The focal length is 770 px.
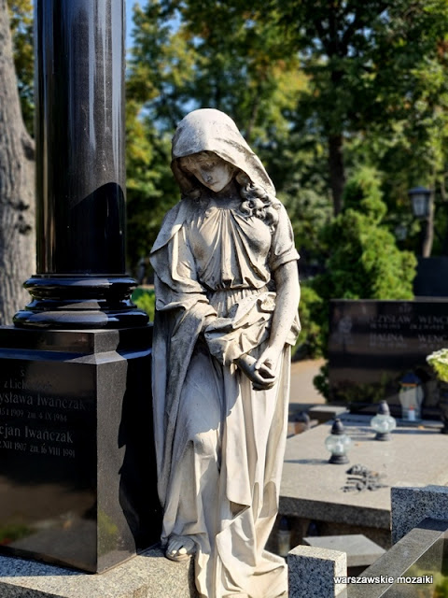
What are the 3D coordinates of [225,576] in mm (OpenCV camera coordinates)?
(8, 1484, 4125)

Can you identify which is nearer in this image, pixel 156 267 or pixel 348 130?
pixel 156 267

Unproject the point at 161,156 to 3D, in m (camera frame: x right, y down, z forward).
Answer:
(-2.54, -5.83, 31.48)

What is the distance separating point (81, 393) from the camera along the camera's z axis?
4.02 meters

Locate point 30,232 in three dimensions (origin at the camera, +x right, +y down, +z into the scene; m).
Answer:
(-2.74, -0.94, 10.88)

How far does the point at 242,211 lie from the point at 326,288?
10.0 m

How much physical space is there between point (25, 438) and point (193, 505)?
100 cm

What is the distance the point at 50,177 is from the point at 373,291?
9.80m

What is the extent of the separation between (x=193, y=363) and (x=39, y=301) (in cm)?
99

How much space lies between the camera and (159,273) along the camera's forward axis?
4.32m

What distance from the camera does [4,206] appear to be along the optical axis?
35.3ft

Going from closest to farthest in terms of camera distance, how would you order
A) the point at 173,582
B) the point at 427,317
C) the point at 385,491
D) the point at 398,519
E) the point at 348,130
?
the point at 173,582 → the point at 398,519 → the point at 385,491 → the point at 427,317 → the point at 348,130

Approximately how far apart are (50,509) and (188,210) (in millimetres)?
1811

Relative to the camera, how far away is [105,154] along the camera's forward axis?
14.5 ft

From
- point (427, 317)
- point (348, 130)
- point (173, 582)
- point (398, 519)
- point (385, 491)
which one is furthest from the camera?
point (348, 130)

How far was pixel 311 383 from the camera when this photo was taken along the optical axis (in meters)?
16.4

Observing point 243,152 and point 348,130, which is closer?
point 243,152

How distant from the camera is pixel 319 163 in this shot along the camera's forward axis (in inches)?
1286

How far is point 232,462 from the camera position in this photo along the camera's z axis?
409 centimetres

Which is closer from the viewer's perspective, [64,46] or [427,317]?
[64,46]

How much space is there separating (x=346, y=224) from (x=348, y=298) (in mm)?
1407

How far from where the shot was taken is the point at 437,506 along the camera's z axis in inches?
181

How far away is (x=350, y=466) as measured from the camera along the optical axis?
7453 millimetres
